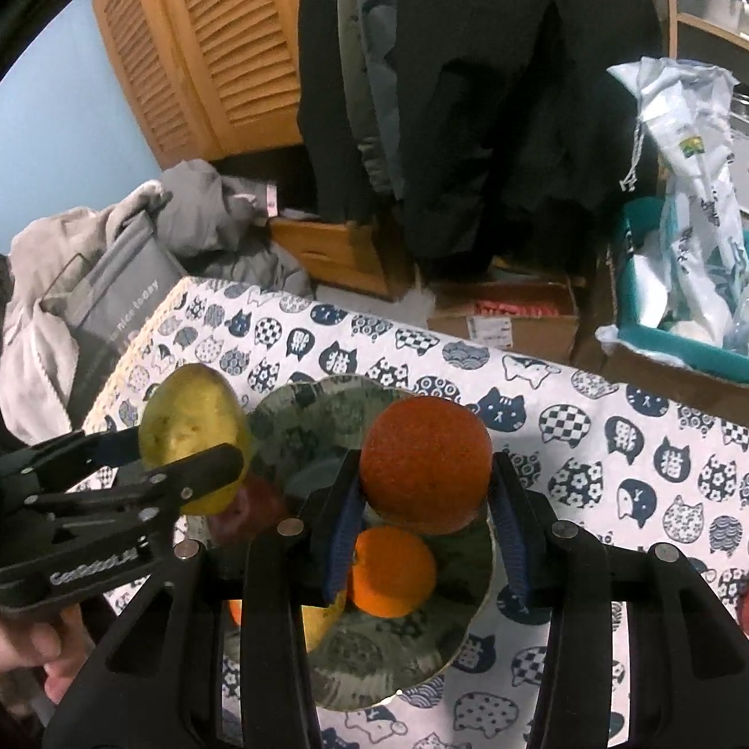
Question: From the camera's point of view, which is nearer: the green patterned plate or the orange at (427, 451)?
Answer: The orange.

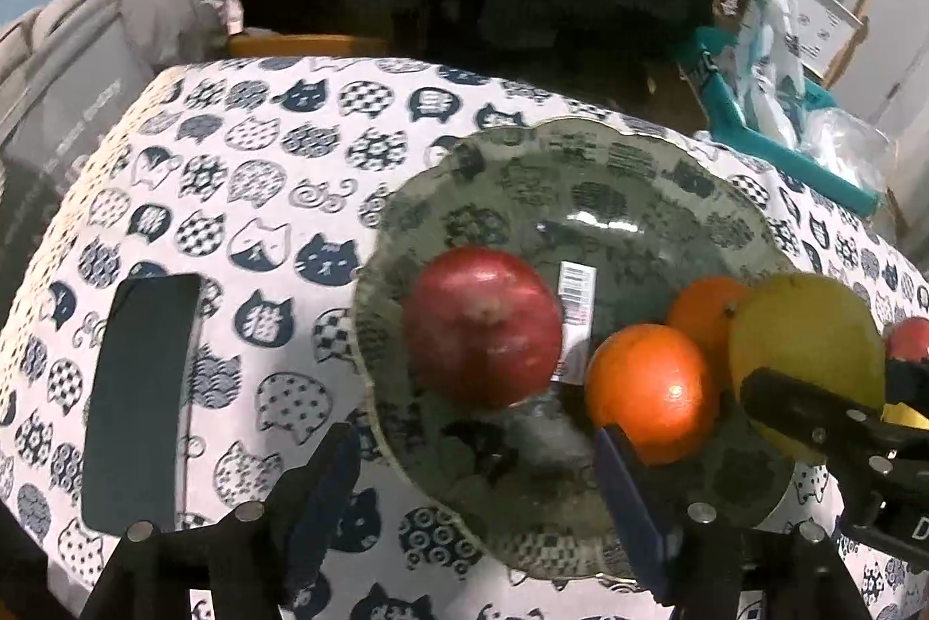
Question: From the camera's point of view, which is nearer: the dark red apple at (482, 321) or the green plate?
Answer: The dark red apple.

